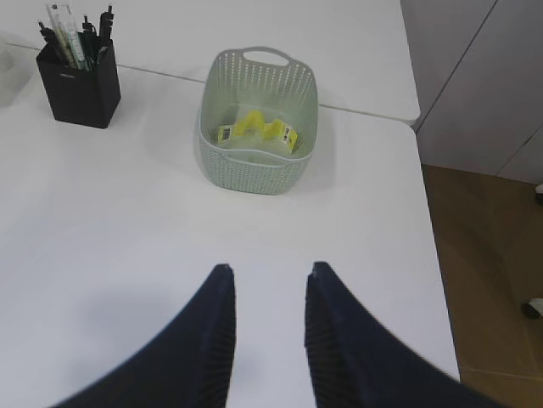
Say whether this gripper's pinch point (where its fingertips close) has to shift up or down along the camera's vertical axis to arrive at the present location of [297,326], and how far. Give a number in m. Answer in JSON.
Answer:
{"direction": "down", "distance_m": 0.130}

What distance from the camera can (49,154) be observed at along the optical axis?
559 mm

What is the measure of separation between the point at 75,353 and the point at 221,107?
1.268 ft

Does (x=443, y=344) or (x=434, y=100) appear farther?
(x=434, y=100)

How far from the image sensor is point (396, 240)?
1.847 feet

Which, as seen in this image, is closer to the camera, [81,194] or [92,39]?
[81,194]

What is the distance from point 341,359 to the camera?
77 millimetres

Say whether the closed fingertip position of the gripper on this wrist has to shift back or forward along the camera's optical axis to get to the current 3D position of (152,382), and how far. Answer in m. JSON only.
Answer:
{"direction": "back", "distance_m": 0.056}

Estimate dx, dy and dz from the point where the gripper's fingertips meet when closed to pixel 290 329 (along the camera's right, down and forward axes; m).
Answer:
(0.020, 0.131, 0.344)

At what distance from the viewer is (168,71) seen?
699 millimetres

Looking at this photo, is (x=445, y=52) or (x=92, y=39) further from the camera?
(x=445, y=52)

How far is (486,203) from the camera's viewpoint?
1.589 m

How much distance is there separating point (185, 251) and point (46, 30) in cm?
33.4

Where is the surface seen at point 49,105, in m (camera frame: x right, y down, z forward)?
(-0.326, -0.120, 0.611)

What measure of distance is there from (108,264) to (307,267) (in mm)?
234

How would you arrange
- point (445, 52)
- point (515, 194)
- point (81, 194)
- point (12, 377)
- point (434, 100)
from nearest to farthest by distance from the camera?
point (12, 377) → point (81, 194) → point (445, 52) → point (434, 100) → point (515, 194)

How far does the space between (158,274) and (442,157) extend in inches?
55.02

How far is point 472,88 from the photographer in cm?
133.8

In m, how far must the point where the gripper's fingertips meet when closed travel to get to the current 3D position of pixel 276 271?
0.391

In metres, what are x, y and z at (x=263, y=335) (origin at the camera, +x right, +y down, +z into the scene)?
(-0.011, 0.160, 0.456)

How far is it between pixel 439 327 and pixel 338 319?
1.534 ft

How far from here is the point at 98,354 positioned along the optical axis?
420 millimetres

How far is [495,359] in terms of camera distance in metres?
1.225

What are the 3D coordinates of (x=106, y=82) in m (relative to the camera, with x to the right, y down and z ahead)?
(-0.226, -0.143, 0.567)

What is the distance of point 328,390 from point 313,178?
1.705 feet

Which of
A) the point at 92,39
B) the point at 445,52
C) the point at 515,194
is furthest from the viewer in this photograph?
the point at 515,194

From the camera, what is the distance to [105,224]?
1.668ft
